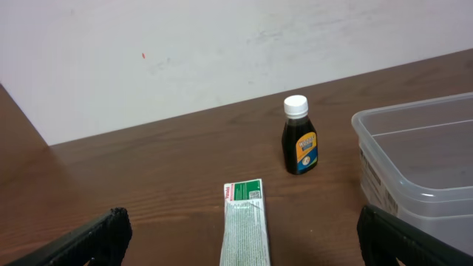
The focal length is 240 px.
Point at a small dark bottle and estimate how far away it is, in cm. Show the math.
Position in the image: (299, 134)
Edge pixels: (283, 135), (316, 133)
Size in pixels = √((316 − 283)² + (135 − 133)²) = 33 px
Physical size ≈ 4.6 cm
Depth = focal length × physical size / size in pixels = 240 × 4.6 / 33 = 33.5 cm
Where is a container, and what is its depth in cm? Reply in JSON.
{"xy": [416, 134], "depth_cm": 27.8}
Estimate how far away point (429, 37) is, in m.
0.560
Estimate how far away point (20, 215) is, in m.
0.420
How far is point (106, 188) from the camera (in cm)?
43.1
